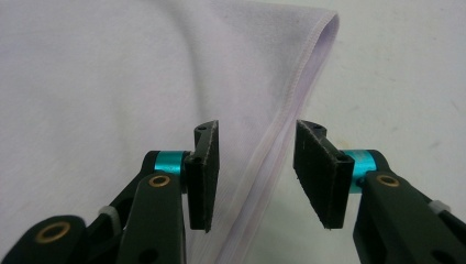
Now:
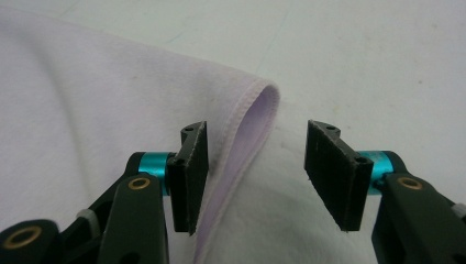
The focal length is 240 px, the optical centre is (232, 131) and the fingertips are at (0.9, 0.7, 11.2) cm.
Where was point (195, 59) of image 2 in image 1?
[277, 4]
